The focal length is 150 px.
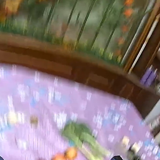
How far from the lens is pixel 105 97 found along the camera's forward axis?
779 millimetres

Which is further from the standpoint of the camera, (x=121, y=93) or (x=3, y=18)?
(x=121, y=93)

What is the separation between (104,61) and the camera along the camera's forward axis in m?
1.539

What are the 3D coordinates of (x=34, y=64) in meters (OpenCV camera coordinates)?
(-0.385, -0.145, 1.286)

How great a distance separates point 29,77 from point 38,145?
0.354 meters

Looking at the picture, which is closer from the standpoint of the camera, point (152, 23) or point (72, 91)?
point (72, 91)

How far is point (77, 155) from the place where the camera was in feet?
1.235

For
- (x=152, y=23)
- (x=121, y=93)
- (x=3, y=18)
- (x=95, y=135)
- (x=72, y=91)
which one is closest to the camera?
(x=95, y=135)

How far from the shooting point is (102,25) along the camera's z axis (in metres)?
1.396

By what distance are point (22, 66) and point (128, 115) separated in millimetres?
963

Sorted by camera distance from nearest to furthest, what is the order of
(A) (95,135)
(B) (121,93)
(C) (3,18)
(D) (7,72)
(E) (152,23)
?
(A) (95,135) < (D) (7,72) < (C) (3,18) < (E) (152,23) < (B) (121,93)

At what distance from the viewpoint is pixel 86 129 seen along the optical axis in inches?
18.96

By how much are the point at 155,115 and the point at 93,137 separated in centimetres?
160.3

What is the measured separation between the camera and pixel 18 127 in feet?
1.236

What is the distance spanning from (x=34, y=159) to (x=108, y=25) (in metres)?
1.371

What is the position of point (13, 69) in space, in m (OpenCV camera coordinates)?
(-0.290, -0.057, 0.638)

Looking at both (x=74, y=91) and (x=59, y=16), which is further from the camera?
(x=59, y=16)

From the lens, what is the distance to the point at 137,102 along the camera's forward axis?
1631 mm

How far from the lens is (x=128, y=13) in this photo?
1384 mm

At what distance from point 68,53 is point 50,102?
0.848 metres

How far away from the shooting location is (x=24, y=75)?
0.631m

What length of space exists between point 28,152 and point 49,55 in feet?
3.445

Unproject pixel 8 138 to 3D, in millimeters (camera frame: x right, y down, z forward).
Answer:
(-176, 140, 329)
